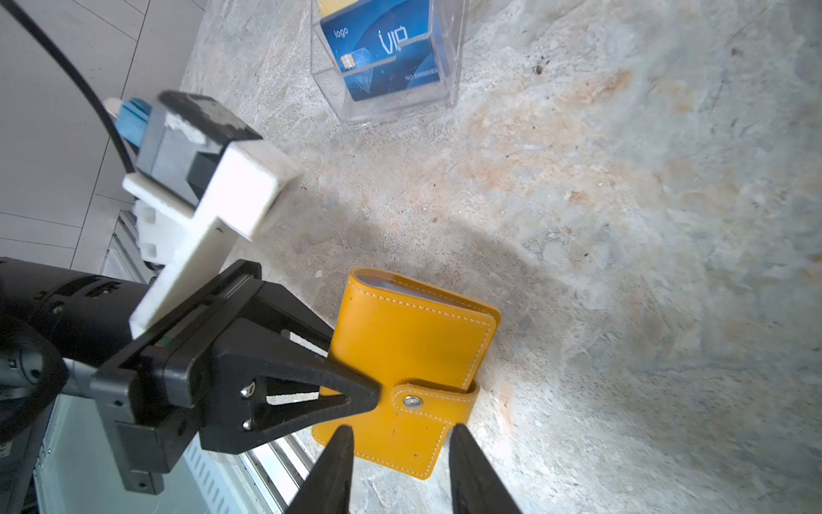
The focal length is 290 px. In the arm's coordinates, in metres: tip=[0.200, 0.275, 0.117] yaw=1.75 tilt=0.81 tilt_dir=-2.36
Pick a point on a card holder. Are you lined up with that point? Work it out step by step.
Card holder: pixel (412, 334)
Where the gripper would land if lowered straight down: (454, 402)
Gap right in the picture ≈ -0.011 m
Gap up in the picture ≈ 0.031 m
Picture right, in the arm's axes = (cos(yaw), sin(yaw)) = (cos(1.75), sin(1.75)) = (-0.178, 0.984)
Picture up, in the arm's axes = (-sin(yaw), cos(yaw)) = (-0.984, -0.178)
Move = gap right × picture right + gap up × picture up = -0.011 × (-0.178, 0.984) + 0.031 × (-0.984, -0.178) = (-0.029, -0.016) m
Target = tip + move = (0.200, 0.275) + (-0.029, -0.016) = (0.171, 0.259) m
Distance to move = √((-0.029)² + (-0.016)²) = 0.033 m
Lined up (within 0.02 m)? 0.033 ≥ 0.02, so no
